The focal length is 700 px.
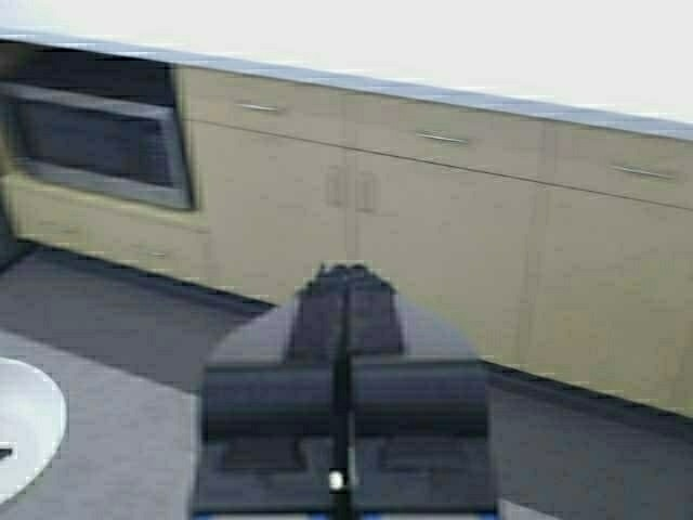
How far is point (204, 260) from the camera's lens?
6.396ft

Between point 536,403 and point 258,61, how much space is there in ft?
3.462

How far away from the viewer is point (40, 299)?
206.4 centimetres

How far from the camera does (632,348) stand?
5.232ft

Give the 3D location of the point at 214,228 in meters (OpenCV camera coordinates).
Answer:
(-0.433, -0.046, 1.871)

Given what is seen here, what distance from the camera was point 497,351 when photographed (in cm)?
174.0

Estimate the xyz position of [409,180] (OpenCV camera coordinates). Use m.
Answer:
(0.074, -0.146, 1.575)

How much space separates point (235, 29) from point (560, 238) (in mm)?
928

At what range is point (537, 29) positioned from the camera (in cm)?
143.9

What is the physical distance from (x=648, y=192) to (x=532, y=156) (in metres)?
0.239

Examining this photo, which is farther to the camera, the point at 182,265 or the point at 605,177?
the point at 182,265

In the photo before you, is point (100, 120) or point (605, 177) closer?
point (605, 177)

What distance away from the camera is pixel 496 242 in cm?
158.0

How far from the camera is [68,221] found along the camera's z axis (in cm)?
206.6

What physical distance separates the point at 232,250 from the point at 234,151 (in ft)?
1.006

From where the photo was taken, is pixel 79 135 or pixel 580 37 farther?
pixel 79 135

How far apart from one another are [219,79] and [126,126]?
361 mm

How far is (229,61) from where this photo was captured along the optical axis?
1591 millimetres

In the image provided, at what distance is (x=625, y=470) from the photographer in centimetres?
155.9

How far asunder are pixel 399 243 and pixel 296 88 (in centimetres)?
43.3

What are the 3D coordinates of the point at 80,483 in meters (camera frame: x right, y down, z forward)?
(-0.657, 0.529, 1.545)
